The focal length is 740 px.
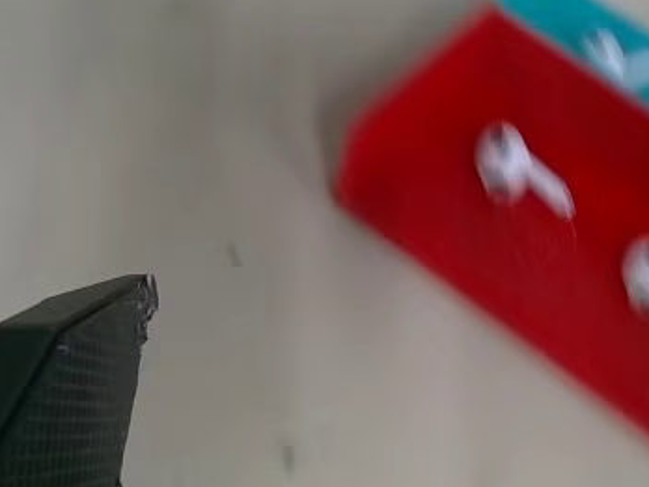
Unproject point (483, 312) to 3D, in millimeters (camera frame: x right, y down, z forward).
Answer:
(52, 22, 238)

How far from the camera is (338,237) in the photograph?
248 mm

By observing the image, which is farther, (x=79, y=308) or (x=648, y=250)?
(x=648, y=250)

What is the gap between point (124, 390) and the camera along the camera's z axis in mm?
92

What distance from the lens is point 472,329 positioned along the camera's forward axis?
236 mm

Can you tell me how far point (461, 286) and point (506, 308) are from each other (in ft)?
0.053

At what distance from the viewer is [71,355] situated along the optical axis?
3.04 inches

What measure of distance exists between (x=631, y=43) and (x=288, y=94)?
0.481 feet

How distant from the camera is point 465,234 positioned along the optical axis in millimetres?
247

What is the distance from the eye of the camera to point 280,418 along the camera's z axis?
8.19 inches

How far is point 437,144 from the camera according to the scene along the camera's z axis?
0.258m

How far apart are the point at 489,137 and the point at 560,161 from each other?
0.097 feet

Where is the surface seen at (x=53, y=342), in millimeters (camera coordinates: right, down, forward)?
(-27, 10, 75)

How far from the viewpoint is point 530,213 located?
0.830 ft

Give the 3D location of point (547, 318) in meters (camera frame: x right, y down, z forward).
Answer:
(0.072, 0.024, 0.235)

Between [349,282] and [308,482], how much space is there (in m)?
0.068

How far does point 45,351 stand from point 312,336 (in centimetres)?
15.7

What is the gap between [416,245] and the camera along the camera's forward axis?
0.243m
